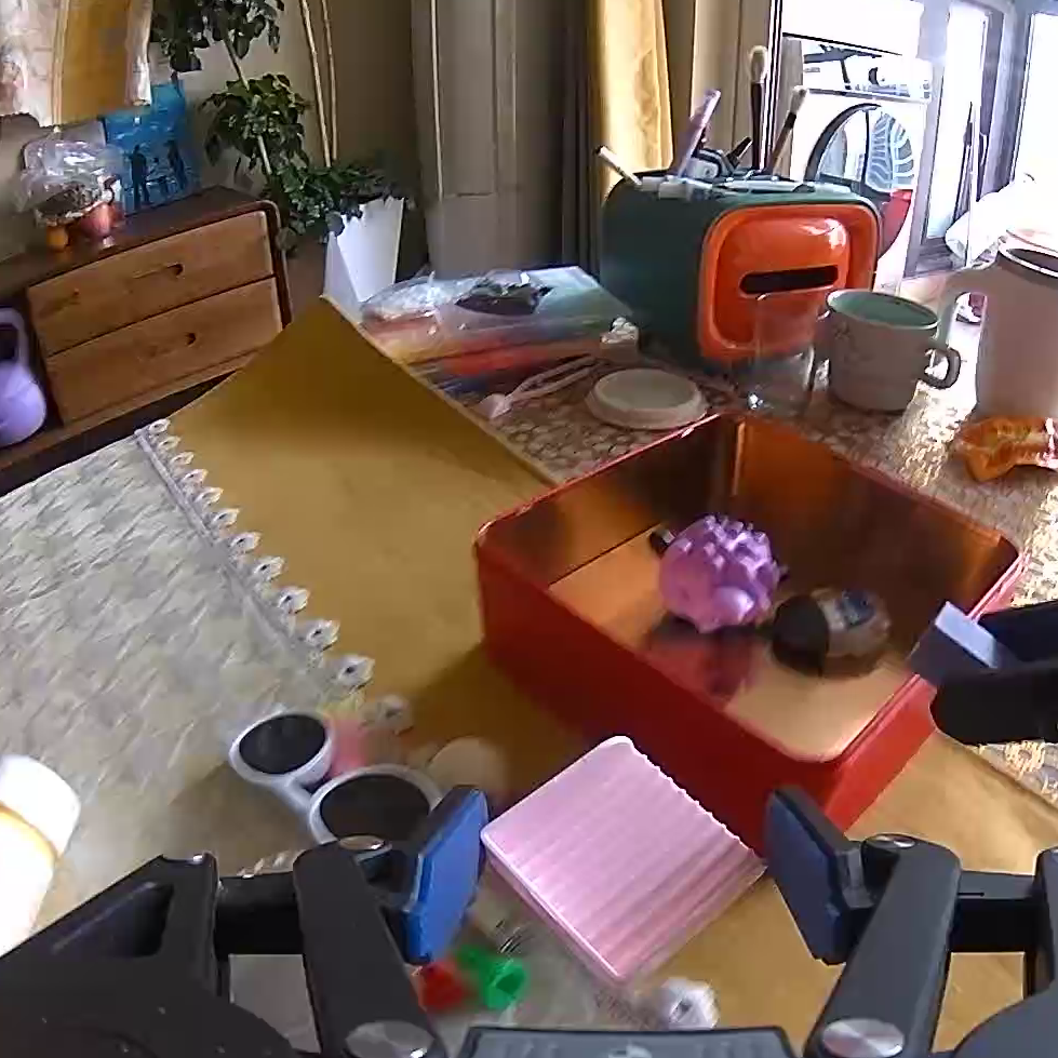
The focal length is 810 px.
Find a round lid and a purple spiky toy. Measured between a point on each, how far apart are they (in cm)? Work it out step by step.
Round lid: pixel (646, 399), depth: about 55.8 cm
Purple spiky toy: pixel (719, 574), depth: about 34.2 cm
Offset across the image: about 13.6 cm
Depth offset = 55.8 - 34.2 = 21.6 cm
Total distance = sqrt(offset across the image^2 + depth offset^2) = sqrt(13.6^2 + 21.6^2) = 25.5 cm
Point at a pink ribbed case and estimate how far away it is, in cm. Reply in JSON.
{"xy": [619, 858], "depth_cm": 14.3}
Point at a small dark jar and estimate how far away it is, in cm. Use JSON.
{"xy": [830, 626], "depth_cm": 35.3}
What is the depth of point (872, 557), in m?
0.412
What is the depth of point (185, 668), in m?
0.353
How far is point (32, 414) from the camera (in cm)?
119.7
